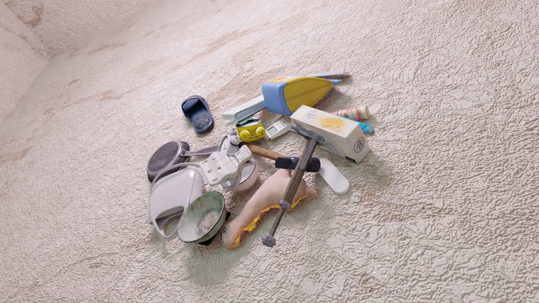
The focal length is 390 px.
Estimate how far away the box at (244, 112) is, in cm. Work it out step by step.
Edge pixels: (222, 117), (264, 98)
Physical size ≈ 14.7 cm
Apparent size = sqrt((264 - 222)^2 + (117 - 98)^2) = 46 px
Distance = focal length * physical size / apparent size = 390 * 14.7 / 46 = 124.6 cm
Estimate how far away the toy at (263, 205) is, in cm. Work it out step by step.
Edge pixels: (220, 237), (305, 182)
Physical size ≈ 25.6 cm
Apparent size = sqrt((305 - 220)^2 + (237 - 182)^2) = 101 px
Distance = focal length * physical size / apparent size = 390 * 25.6 / 101 = 98.9 cm
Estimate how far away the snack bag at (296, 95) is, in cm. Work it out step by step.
Edge pixels: (262, 85), (340, 80)
Physical size ≈ 24.5 cm
Apparent size = sqrt((340 - 262)^2 + (85 - 80)^2) = 78 px
Distance = focal length * physical size / apparent size = 390 * 24.5 / 78 = 122.5 cm
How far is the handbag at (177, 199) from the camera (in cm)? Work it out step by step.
Edge pixels: (197, 164), (156, 231)
Physical size ≈ 23.0 cm
Apparent size = sqrt((197 - 156)^2 + (231 - 164)^2) = 79 px
Distance = focal length * physical size / apparent size = 390 * 23.0 / 79 = 113.5 cm
